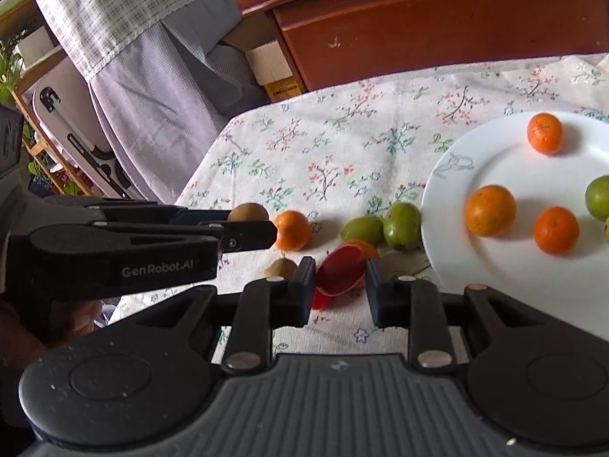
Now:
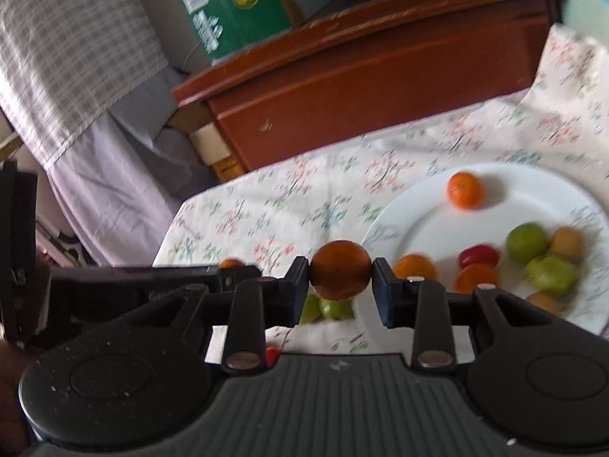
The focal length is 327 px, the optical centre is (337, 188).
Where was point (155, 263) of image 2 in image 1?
[191, 179]
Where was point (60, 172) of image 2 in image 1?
[102, 83]
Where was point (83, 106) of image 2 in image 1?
[134, 16]
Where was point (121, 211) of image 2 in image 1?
[163, 126]
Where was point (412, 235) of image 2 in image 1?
[486, 169]
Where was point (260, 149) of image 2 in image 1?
[324, 68]
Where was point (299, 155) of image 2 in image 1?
[365, 79]
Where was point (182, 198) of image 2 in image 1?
[229, 116]
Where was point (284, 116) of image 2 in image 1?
[355, 35]
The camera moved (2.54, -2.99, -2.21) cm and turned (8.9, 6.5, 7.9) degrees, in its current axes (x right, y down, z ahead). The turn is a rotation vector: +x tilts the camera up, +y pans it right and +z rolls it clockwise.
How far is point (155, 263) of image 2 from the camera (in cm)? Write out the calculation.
In image 1: (191, 179)
Lens distortion: too large to triangulate
Depth ≈ 38.8 cm
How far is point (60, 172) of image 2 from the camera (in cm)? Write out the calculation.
In image 1: (102, 83)
Lens distortion: too large to triangulate
Depth ≈ 47.6 cm
